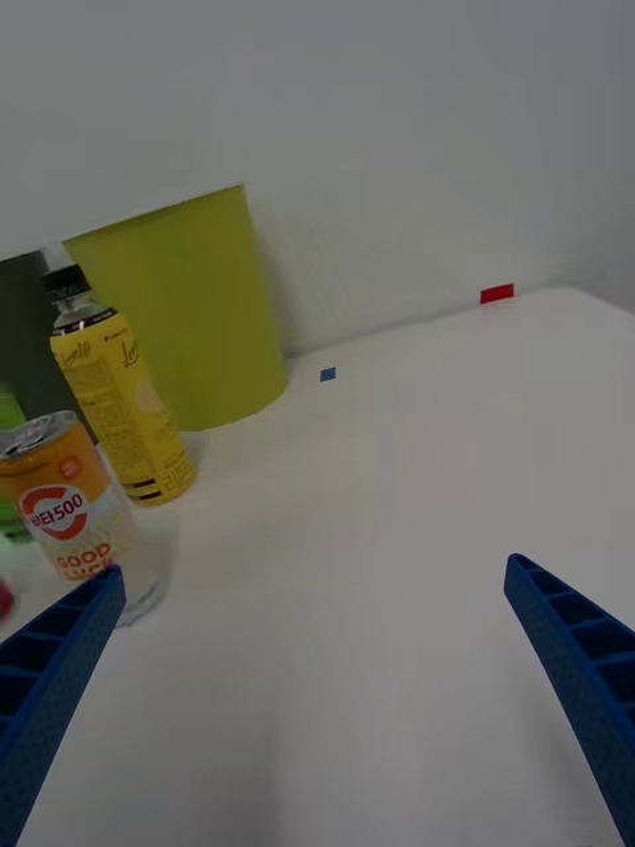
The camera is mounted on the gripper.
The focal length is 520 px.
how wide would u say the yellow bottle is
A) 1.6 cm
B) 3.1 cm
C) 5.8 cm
C
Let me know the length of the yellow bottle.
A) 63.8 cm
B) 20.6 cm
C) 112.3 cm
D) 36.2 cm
B
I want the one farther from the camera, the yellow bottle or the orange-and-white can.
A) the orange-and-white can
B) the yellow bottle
B
